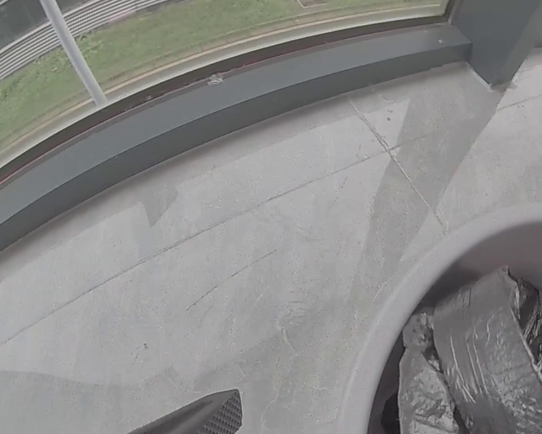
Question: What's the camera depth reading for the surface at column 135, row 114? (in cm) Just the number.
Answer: 45.0

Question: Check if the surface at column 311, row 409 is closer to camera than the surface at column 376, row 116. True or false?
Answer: True

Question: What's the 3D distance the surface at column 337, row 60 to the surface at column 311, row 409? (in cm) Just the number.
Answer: 46.4

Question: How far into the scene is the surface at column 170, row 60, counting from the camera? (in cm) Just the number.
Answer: 44.0

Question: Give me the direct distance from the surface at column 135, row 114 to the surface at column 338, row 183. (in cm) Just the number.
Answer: 29.2

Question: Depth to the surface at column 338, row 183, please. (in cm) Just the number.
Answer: 41.7

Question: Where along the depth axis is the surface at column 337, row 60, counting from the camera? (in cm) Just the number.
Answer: 46.3

